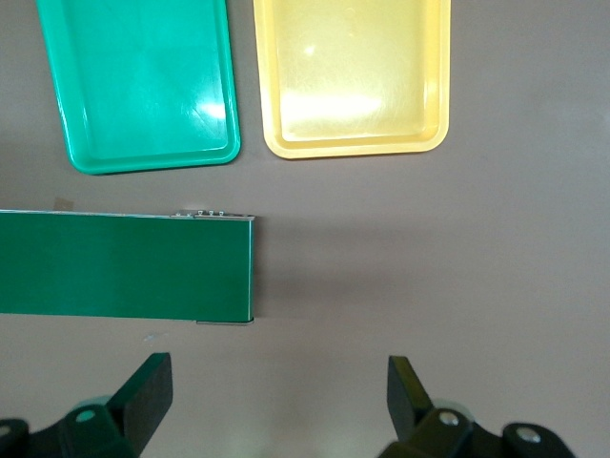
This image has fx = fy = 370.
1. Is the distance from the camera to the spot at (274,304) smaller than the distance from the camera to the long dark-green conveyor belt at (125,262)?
No.
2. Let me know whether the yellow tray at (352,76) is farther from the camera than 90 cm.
No.
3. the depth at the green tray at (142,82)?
53.4 cm.
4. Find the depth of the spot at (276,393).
62.7 cm.
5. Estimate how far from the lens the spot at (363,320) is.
60.2 cm.
